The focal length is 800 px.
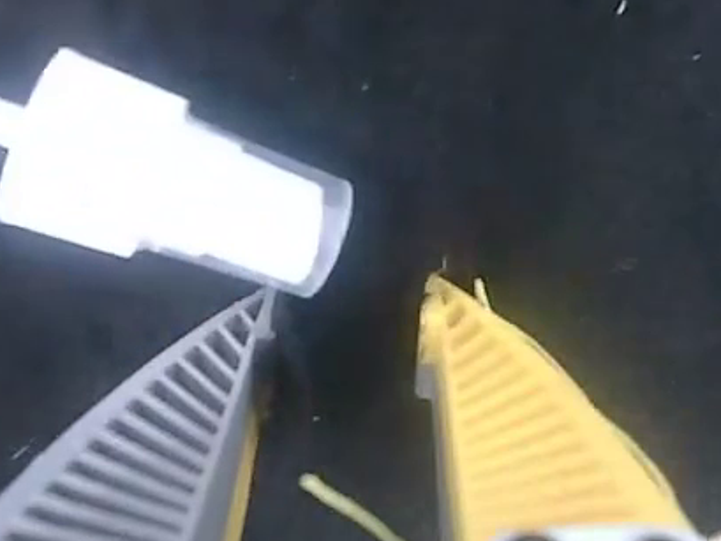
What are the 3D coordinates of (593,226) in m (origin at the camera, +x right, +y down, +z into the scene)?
(0.039, -0.007, 0.134)

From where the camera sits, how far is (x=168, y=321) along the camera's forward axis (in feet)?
0.438

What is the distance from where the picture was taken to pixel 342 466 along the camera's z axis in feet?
0.472

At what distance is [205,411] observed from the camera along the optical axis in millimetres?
101

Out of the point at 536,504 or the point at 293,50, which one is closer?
the point at 536,504

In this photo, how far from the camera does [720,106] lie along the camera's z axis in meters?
0.129

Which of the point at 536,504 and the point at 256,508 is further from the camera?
the point at 256,508

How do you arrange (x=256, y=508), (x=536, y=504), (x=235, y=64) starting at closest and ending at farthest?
1. (x=536, y=504)
2. (x=235, y=64)
3. (x=256, y=508)

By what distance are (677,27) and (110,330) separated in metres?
0.104

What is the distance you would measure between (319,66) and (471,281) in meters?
0.044

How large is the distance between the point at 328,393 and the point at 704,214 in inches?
2.78

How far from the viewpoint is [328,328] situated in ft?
0.447

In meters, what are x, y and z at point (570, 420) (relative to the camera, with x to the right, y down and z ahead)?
(0.025, 0.018, 0.098)

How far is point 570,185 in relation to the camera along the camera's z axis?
0.432 ft

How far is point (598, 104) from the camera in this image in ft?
0.420

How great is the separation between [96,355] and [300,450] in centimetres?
3.8

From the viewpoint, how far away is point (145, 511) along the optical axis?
8.8 cm

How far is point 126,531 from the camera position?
86mm

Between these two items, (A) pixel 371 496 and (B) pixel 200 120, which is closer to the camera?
(B) pixel 200 120

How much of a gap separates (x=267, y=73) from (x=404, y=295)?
0.043 meters

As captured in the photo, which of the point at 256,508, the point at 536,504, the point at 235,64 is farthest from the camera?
the point at 256,508

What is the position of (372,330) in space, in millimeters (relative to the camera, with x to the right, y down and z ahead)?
(2, 10, 137)
